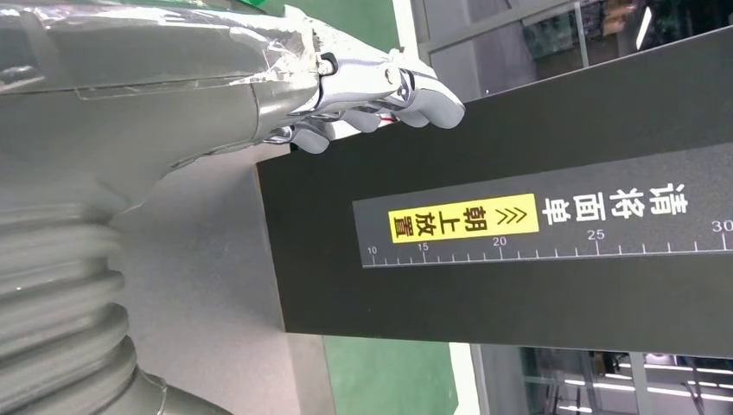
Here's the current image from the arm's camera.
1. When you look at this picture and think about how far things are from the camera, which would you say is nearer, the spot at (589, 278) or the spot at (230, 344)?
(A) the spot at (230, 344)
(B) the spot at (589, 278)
(B) the spot at (589, 278)
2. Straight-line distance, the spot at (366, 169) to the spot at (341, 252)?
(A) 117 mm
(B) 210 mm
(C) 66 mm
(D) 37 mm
(C) 66 mm
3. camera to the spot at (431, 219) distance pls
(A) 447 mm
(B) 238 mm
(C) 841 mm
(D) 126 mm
(B) 238 mm
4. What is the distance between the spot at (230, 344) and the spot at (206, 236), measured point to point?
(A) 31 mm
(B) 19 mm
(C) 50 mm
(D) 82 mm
(D) 82 mm
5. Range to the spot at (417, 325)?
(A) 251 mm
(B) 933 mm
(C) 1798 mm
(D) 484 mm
(A) 251 mm
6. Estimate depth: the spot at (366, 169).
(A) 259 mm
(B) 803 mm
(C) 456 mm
(A) 259 mm
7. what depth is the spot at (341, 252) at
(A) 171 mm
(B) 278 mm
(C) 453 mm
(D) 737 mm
(B) 278 mm
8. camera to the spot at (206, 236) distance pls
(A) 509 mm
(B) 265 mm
(B) 265 mm
